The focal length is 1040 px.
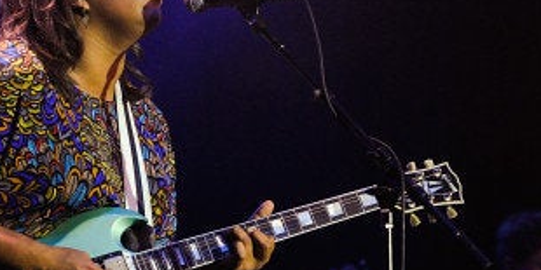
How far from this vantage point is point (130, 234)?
3.06 metres

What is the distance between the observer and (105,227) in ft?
9.74

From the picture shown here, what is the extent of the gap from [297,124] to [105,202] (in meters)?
4.51

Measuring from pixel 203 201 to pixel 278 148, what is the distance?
66 centimetres

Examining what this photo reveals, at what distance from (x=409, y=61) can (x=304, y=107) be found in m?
0.84

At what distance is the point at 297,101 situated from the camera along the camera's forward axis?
7.48m

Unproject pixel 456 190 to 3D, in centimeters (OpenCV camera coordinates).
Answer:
(68, 20, 377)

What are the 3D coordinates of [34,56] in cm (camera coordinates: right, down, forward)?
(-71, -23, 311)

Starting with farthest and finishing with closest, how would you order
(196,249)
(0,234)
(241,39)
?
(241,39)
(196,249)
(0,234)

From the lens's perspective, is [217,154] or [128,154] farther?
[217,154]

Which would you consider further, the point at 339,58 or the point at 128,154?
the point at 339,58

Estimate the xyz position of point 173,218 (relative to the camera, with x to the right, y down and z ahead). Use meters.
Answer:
(-0.32, 0.28, 3.47)

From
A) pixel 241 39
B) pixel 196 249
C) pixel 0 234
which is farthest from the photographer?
pixel 241 39

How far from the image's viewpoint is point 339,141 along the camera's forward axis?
7.56 m

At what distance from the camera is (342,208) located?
3.61 m

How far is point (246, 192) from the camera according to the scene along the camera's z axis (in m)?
7.43

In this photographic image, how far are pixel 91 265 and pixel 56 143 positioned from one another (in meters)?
0.41

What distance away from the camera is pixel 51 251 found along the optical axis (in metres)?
2.73

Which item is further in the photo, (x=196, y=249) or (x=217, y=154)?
(x=217, y=154)

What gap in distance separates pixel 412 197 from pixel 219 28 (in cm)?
407

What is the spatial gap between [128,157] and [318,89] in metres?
0.65

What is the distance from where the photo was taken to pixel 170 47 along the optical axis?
23.3ft

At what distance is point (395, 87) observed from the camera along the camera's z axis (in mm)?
7595
